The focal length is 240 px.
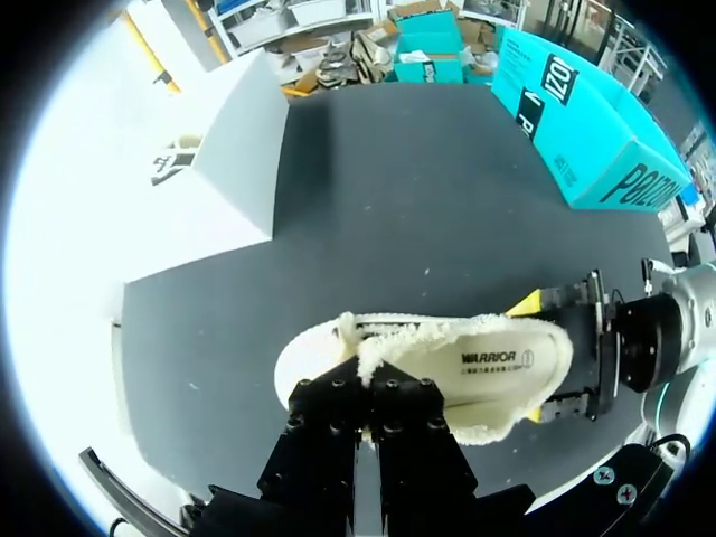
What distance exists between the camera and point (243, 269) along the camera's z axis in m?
0.253

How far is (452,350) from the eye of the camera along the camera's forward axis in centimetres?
16.2

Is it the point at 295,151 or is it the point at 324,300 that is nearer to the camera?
the point at 324,300

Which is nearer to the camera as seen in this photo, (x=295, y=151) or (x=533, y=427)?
(x=533, y=427)

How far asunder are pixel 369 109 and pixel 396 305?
30.4 centimetres

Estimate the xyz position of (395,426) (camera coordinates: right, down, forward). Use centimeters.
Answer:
(1.0, 4.9, 6.5)

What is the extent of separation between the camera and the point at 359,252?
0.241m

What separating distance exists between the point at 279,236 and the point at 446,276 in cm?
18.8

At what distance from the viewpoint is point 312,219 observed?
0.259m

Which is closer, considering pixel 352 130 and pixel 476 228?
pixel 476 228

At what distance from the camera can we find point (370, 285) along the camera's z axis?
9.05 inches

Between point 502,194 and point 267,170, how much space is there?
0.940 feet

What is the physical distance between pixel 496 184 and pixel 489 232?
73 millimetres

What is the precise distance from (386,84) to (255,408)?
0.530m

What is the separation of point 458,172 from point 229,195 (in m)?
0.251

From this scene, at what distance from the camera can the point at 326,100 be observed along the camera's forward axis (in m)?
0.329

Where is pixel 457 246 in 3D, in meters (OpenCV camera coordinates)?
(0.095, -0.029, 0.229)

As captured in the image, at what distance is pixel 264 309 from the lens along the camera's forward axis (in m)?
0.237

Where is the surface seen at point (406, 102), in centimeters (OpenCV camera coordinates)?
(6.8, -27.9, 30.4)

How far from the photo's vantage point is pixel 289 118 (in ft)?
1.069

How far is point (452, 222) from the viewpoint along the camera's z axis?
0.237 m
